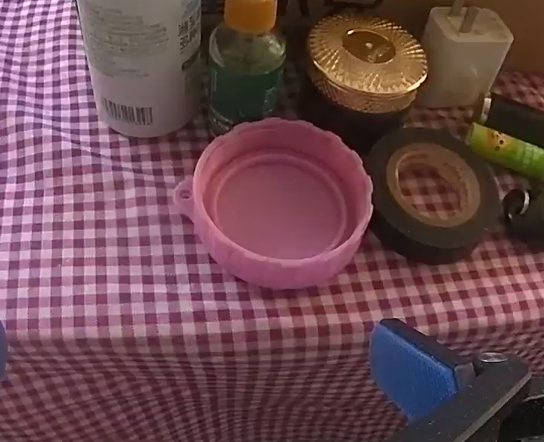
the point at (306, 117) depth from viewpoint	0.268 m
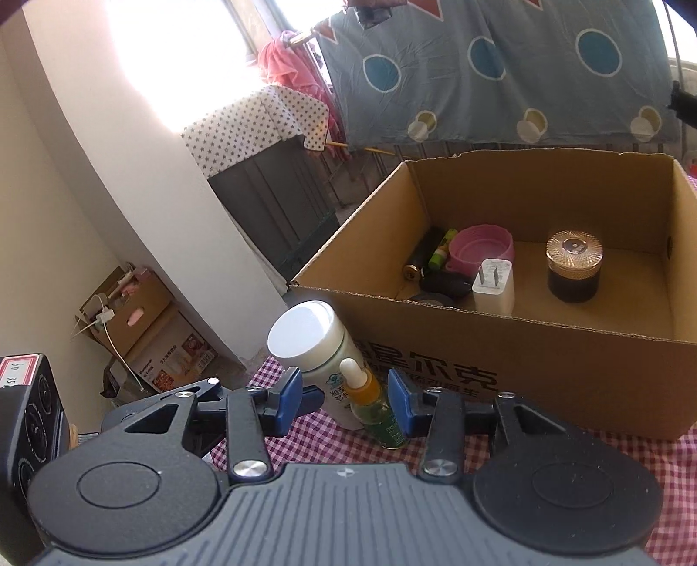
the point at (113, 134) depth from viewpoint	0.637 m
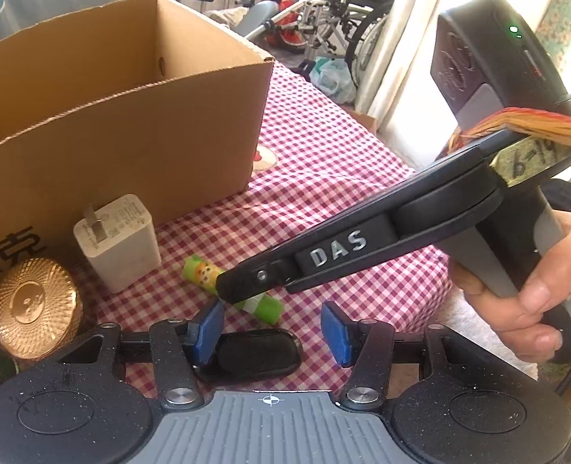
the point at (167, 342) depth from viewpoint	0.083 m
